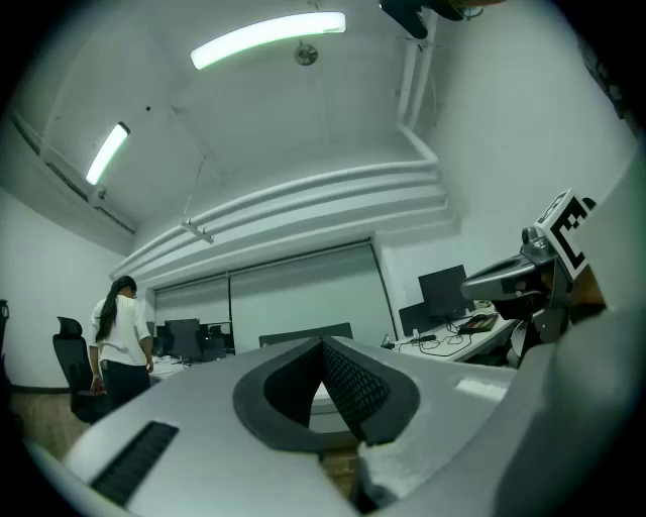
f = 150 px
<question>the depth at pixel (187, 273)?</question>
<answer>1.61 m.</answer>
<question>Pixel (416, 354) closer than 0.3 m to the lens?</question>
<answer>Nope.</answer>
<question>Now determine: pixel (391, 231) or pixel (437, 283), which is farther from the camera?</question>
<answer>Pixel (391, 231).</answer>
